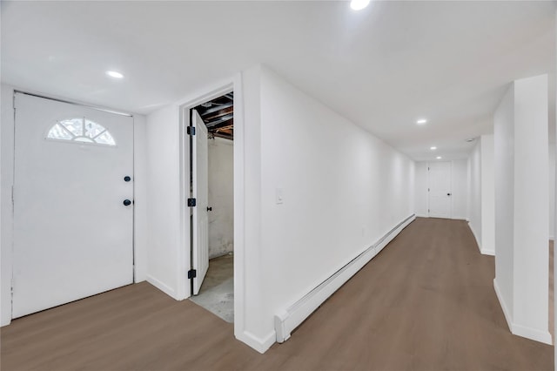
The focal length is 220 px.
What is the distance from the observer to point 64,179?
244cm

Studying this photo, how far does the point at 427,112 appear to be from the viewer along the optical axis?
290cm

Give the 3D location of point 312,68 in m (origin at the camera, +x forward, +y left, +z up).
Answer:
(1.79, -0.27, 0.96)

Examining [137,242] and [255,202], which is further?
[137,242]

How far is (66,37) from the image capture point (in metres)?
1.40

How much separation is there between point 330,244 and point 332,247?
7 centimetres

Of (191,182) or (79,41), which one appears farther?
(191,182)

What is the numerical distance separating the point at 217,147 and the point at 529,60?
12.9ft

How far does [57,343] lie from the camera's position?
71.7 inches

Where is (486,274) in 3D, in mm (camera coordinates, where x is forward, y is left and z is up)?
(3143, -2987, -1278)

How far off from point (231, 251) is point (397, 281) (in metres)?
2.89

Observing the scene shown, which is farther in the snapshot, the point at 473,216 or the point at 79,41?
the point at 473,216

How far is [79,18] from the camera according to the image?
1242mm

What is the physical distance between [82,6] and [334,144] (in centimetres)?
248

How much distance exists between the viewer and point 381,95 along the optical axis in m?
2.34

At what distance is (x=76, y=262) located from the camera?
250cm

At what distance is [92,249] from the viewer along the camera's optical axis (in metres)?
2.62

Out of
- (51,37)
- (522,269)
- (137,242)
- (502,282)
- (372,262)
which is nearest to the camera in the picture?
(51,37)

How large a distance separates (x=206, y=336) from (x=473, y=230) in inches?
262

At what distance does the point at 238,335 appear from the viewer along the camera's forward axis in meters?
1.85

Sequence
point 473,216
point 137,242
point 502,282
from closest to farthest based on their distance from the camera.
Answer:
point 502,282 < point 137,242 < point 473,216

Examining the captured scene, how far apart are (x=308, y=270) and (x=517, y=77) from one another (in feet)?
8.40

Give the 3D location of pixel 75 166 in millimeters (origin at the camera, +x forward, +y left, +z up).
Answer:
(2502, 2319, 213)
